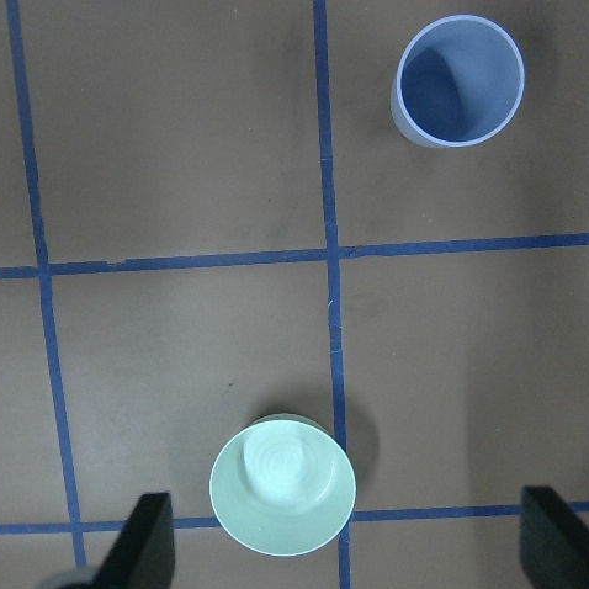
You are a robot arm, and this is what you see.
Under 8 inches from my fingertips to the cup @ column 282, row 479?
No
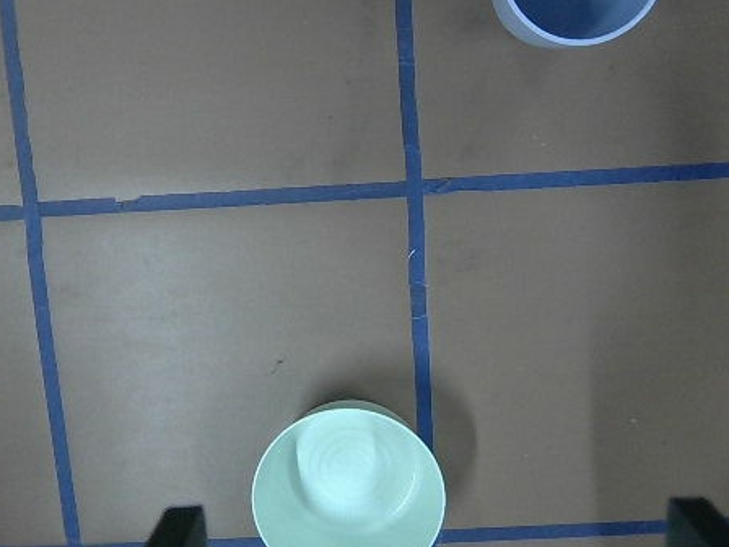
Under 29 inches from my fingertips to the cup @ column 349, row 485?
Yes
